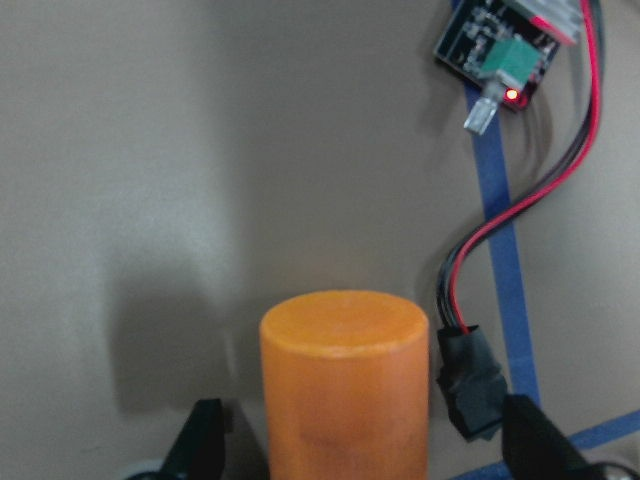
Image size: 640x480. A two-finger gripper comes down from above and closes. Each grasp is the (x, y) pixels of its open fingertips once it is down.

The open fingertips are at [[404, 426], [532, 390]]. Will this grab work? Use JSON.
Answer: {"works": true}

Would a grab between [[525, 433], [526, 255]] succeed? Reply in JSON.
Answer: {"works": false, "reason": "misses"}

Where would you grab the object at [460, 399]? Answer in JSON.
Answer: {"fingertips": [[415, 391], [513, 360]]}

